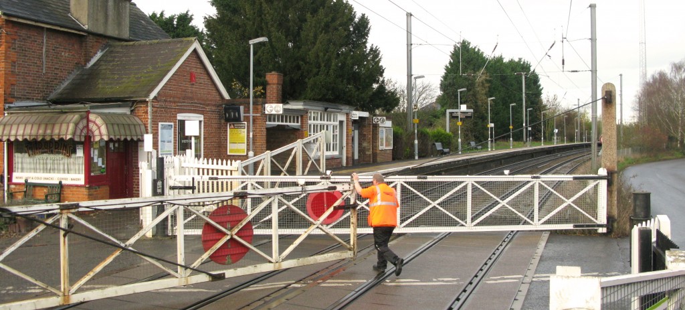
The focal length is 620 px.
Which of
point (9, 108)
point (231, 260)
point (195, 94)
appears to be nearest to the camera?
point (231, 260)

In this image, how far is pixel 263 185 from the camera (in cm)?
1370

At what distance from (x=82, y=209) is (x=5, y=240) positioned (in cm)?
690

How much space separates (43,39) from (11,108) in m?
2.57

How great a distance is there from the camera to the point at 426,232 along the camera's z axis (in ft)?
41.6

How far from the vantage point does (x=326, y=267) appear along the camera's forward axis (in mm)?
9273

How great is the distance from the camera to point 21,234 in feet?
41.0

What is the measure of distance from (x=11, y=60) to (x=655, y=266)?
1693 centimetres

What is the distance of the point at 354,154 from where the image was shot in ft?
105

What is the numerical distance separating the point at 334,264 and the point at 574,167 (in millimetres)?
29425

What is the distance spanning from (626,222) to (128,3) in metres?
17.2

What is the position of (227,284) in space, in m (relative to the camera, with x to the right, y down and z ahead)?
(-1.51, 1.71, 8.17)

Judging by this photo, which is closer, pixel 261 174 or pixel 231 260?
pixel 231 260

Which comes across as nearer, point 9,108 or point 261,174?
point 9,108

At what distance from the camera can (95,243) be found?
1040 cm

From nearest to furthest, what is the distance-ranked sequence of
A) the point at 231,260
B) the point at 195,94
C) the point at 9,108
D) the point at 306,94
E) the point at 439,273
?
1. the point at 231,260
2. the point at 439,273
3. the point at 9,108
4. the point at 195,94
5. the point at 306,94

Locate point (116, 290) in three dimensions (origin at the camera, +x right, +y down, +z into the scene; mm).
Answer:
(-2294, 1380, 6293)

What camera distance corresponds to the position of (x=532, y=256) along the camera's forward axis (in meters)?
10.3

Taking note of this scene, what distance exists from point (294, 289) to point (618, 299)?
4400 millimetres

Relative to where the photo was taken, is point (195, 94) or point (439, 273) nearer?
point (439, 273)

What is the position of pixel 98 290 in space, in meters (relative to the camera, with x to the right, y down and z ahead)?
(-2.47, 1.36, 6.25)

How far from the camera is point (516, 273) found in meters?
8.95

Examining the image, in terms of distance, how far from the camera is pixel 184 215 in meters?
11.7
